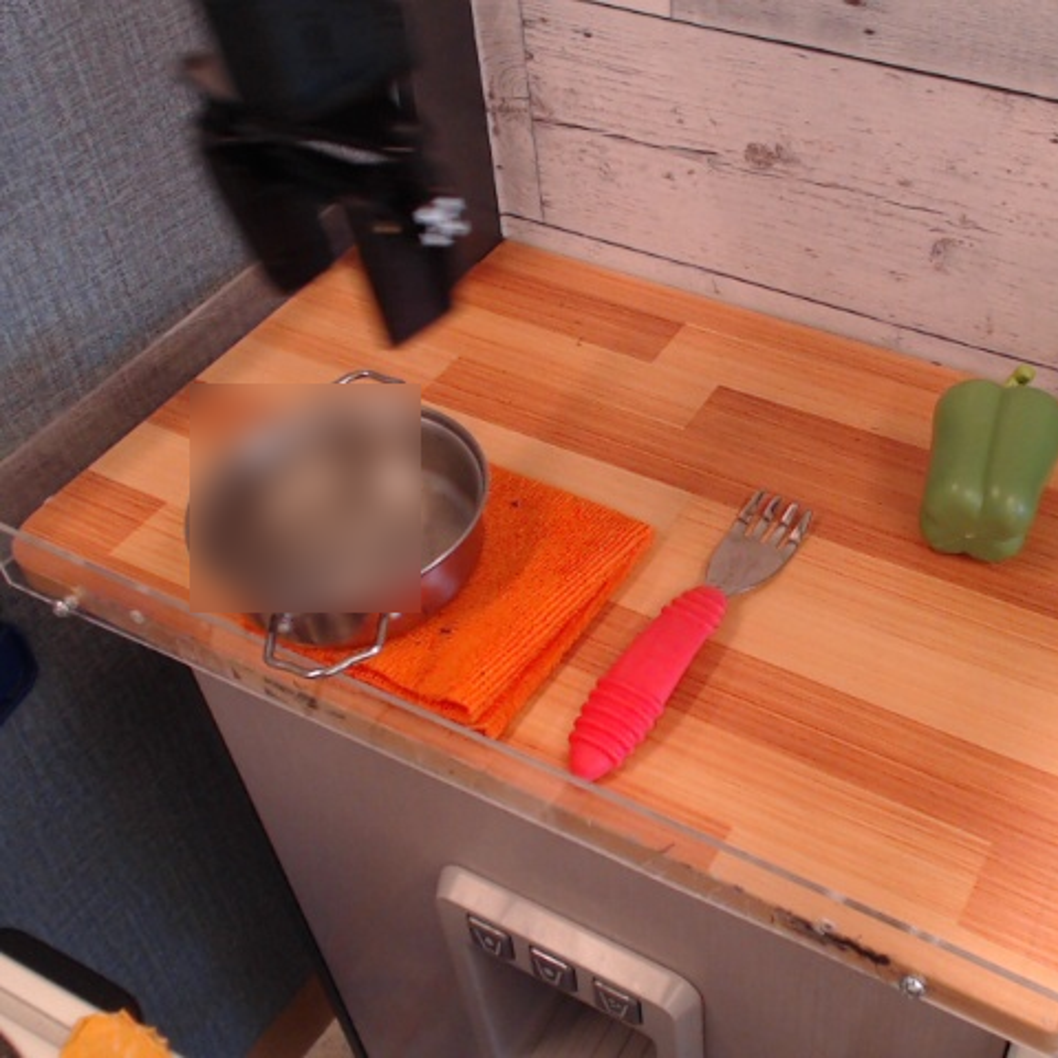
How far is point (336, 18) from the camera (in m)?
0.353
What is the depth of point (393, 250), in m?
0.362
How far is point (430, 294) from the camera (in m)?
0.391
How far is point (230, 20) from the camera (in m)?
0.346
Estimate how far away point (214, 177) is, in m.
0.396
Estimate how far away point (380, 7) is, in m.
0.362
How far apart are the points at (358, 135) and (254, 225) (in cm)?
7.4
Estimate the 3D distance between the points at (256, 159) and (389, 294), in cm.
6.5
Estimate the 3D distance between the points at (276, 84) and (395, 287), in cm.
5.9
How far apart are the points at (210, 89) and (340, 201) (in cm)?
5.0
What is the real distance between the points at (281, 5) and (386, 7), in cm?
3.4
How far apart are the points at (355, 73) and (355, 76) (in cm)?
0.1
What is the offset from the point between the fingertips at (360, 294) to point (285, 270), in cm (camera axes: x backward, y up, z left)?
-0.8, 0.9, 2.5
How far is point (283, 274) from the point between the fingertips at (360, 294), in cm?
2.8
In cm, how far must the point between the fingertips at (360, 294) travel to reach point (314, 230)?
3.0
